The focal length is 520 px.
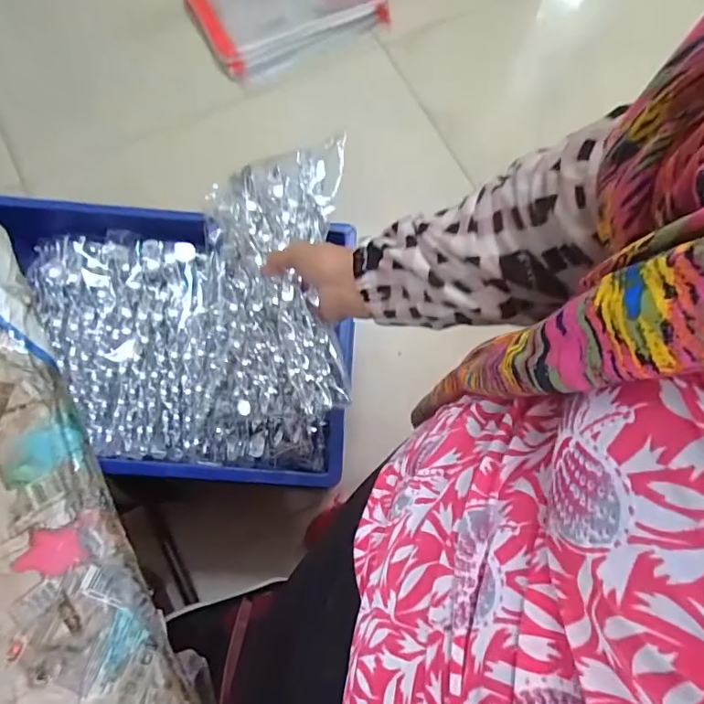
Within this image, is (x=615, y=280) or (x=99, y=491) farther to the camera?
(x=99, y=491)

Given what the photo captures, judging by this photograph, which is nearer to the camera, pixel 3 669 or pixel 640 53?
pixel 3 669

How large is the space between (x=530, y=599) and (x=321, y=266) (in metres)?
0.352

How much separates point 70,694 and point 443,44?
4.599ft

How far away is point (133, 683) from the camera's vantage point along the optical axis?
0.218 meters

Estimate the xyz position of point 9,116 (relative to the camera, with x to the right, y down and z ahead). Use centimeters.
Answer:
(-79.5, -54.7, 119.9)

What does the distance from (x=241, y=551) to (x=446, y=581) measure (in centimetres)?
75.6

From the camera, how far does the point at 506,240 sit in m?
0.336

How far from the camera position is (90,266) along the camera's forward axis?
74.8 cm

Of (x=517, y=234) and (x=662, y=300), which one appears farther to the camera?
(x=517, y=234)

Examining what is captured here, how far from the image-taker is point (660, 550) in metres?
0.126

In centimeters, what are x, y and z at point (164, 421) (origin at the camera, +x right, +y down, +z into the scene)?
(-25.1, 9.2, 69.1)

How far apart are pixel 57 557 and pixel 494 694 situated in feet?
0.614

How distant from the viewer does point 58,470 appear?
0.778 ft

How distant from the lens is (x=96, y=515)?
0.234 m

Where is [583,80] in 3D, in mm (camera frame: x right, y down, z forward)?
(596, -697, 1328)

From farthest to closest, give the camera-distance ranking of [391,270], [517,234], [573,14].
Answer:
[573,14]
[391,270]
[517,234]

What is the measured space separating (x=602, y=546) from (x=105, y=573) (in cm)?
20.1

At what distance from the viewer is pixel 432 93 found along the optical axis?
128.2 centimetres

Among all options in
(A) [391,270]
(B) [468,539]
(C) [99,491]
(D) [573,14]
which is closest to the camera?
(B) [468,539]

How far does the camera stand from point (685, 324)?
121mm

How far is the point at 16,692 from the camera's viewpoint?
0.214m

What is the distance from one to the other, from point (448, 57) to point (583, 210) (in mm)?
1191
